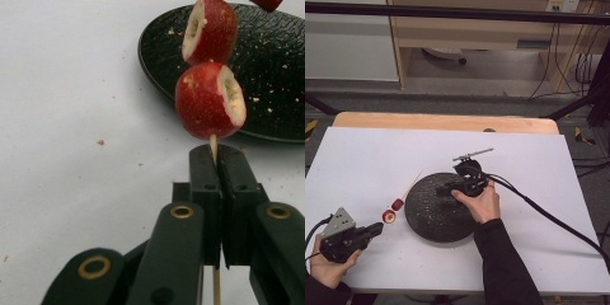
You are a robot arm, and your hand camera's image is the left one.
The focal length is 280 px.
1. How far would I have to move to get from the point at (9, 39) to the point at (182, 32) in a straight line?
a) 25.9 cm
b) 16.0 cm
b
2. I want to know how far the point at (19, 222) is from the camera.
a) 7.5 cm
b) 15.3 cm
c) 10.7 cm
b
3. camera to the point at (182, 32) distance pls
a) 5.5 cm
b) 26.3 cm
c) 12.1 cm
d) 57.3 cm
b
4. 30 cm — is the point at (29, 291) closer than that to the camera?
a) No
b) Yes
b
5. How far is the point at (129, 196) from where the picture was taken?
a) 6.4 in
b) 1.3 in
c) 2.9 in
a
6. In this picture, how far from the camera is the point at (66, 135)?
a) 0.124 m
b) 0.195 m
b
